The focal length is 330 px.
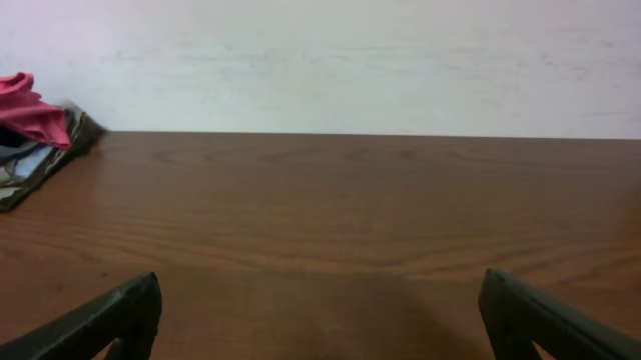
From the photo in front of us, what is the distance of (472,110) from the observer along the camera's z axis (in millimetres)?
555

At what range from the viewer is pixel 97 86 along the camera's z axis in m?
0.601

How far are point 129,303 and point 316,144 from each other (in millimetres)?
512

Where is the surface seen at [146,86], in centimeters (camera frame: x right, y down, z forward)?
(-31.3, -16.9, 59.2)

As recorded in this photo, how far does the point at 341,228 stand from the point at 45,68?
2.061 feet

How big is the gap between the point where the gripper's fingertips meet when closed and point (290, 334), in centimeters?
19.6

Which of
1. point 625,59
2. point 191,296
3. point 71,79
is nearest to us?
point 191,296

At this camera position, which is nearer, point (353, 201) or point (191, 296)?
point (191, 296)

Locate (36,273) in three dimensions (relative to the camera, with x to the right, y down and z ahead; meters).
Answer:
(-0.287, 0.097, 0.329)

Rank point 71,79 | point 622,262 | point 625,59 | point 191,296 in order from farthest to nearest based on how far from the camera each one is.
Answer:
point 71,79, point 625,59, point 622,262, point 191,296

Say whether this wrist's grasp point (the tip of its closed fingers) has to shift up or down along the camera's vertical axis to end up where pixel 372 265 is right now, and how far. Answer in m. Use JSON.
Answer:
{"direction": "down", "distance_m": 0.053}

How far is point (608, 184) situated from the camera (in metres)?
0.446

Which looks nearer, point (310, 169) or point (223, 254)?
point (223, 254)

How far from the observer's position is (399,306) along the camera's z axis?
0.286m

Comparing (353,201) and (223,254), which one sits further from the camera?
(353,201)

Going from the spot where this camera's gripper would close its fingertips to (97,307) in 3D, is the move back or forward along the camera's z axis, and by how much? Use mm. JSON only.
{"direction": "back", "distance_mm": 24}

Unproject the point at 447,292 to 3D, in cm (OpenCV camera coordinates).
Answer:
(11.9, 10.5, 29.8)

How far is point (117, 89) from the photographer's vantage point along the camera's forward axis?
60.1cm

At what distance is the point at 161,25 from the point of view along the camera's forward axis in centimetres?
53.2

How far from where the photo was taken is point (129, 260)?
0.342 metres

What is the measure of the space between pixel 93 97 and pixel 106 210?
0.315 metres

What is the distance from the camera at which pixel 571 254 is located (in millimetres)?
334

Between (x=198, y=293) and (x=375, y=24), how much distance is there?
0.443 metres

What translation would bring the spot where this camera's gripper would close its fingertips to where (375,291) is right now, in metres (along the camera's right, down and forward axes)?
(0.054, 0.070, 0.206)

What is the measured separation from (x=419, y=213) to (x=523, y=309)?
13.15 inches

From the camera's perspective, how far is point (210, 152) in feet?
1.844

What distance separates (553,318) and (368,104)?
52.6 cm
